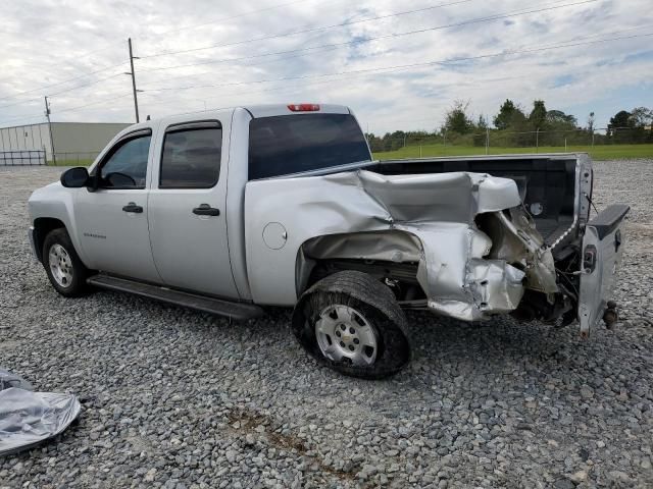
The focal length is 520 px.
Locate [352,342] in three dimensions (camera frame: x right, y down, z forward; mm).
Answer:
(180, 683, 3629)

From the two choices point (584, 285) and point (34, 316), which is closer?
point (584, 285)

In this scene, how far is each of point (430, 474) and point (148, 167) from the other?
3.48 metres

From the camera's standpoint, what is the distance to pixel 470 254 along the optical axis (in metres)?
3.14

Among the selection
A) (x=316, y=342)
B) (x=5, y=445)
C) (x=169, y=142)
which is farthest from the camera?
(x=169, y=142)

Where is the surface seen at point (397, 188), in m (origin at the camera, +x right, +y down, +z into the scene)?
(0.46, -0.36, 3.38)

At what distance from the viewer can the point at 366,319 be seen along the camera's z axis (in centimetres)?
342

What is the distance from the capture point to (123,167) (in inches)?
199

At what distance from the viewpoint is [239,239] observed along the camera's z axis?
3994 millimetres

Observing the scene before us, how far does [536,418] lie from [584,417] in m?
0.28

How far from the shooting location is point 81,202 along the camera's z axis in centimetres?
532

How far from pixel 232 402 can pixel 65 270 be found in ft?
11.1

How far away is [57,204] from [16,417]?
3.03 metres

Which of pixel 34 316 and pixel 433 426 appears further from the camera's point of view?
pixel 34 316

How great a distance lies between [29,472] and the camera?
2.85m

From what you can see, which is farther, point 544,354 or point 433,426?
point 544,354

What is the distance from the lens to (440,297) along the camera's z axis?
126 inches

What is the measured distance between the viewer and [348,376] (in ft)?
12.1

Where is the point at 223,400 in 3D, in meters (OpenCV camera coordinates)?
(-0.69, 1.05, 3.51)

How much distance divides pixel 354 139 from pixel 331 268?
5.78 ft

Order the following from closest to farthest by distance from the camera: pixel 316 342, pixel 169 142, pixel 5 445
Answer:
pixel 5 445 < pixel 316 342 < pixel 169 142

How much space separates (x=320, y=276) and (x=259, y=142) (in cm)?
117

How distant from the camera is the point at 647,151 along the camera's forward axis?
3350cm
